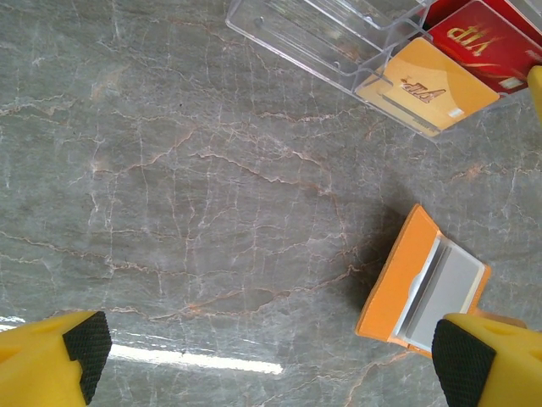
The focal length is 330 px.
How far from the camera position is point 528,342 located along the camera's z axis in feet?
0.24

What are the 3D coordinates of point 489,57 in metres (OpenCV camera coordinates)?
(0.138, -0.091, 0.204)

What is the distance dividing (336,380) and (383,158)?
18.5 centimetres

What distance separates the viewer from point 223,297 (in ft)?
0.74

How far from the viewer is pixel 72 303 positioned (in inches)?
7.44

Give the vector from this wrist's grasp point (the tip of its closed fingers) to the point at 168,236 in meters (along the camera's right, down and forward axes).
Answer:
(-0.062, -0.015, 0.112)

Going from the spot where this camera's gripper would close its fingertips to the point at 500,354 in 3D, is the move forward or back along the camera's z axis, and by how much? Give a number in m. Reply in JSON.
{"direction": "back", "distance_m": 0.025}

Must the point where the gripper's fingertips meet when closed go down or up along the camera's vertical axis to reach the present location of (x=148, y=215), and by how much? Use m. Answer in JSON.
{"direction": "up", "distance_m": 0.028}

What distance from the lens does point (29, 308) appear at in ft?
0.59

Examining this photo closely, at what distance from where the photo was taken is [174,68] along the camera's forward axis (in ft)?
0.64

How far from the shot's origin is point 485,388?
7.4 cm

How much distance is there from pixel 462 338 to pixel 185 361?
18.6 cm

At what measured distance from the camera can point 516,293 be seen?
1.168 feet

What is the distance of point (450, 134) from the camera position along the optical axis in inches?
11.30

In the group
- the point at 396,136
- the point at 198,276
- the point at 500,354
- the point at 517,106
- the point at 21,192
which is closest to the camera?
the point at 500,354

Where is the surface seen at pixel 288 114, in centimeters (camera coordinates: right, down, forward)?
(1.5, -6.0, 22.5)

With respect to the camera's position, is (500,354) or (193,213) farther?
(193,213)

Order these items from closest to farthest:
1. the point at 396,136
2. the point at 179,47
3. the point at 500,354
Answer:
the point at 500,354, the point at 179,47, the point at 396,136

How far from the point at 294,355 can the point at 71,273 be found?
16.6 centimetres

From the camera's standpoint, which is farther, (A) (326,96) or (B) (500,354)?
(A) (326,96)

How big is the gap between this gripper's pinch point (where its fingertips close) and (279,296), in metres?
0.15

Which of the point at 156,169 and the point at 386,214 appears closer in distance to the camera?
the point at 156,169

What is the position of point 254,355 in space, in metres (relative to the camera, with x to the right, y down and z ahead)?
(-0.009, 0.109, 0.240)

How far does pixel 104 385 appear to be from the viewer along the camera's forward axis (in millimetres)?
202

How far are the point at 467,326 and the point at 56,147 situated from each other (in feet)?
0.65

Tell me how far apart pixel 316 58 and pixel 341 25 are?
0.101 feet

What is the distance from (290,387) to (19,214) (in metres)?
0.22
